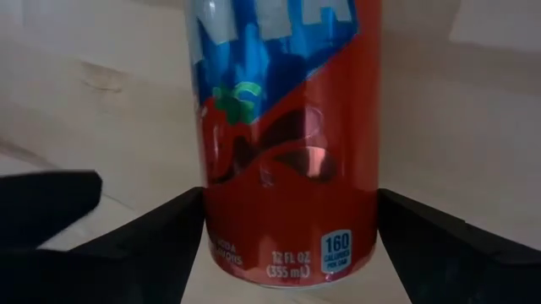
[INFO] the can depth value: 0.071 meters
[INFO] end effector lateral offset to the can: 0.007 meters to the left
